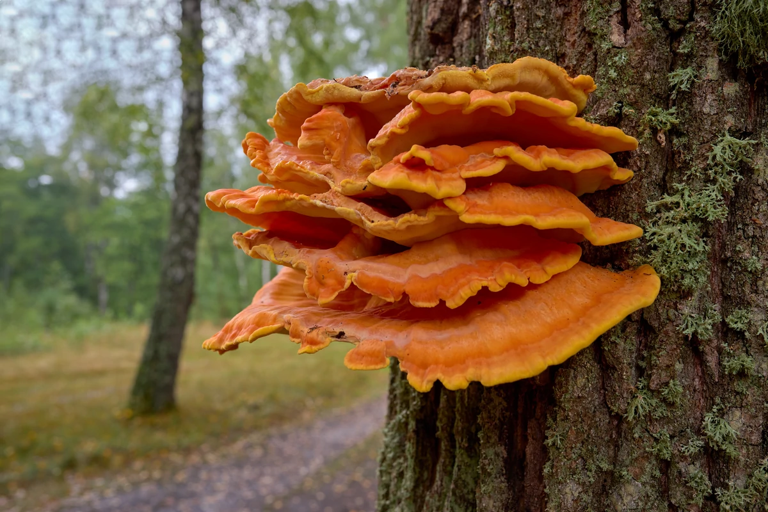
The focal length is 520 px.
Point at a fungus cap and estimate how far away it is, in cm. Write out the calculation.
Pixel: (452, 333)
Opposite edges: (203, 345), (655, 296)
Span in pixels = √((655 − 203)² + (345 − 296)²) = 455 px
Real span ≈ 32.0 cm
Depth = focal length × real span ÷ span in pixels = 520 × 32.0 ÷ 455 = 36.6 cm
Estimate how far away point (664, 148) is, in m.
0.401
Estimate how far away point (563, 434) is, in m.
0.401
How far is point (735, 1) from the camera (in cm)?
37.1
